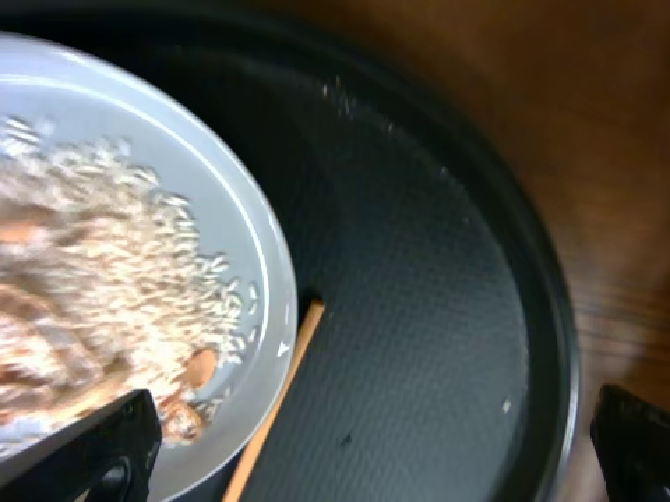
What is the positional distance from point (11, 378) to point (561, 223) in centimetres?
23.7

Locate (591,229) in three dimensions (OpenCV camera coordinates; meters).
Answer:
(0.127, -0.011, 0.212)

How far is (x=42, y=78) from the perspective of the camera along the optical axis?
0.549 ft

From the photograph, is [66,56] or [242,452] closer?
[66,56]

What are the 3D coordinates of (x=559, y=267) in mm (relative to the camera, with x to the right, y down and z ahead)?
(103, 7, 198)

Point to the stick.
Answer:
[278, 409]

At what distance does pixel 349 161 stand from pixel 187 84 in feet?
0.22

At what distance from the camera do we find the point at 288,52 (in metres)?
0.17

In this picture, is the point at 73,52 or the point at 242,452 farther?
the point at 242,452

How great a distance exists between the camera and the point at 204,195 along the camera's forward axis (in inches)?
7.27

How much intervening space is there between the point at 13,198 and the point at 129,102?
54 millimetres

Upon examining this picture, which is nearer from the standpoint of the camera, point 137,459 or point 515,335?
point 137,459

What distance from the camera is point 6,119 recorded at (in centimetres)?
17.2

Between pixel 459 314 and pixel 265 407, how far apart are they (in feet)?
0.32

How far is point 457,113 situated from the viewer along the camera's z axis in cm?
18.1

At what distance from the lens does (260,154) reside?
0.613 feet

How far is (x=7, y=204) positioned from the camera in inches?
6.81

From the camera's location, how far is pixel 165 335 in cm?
18.8
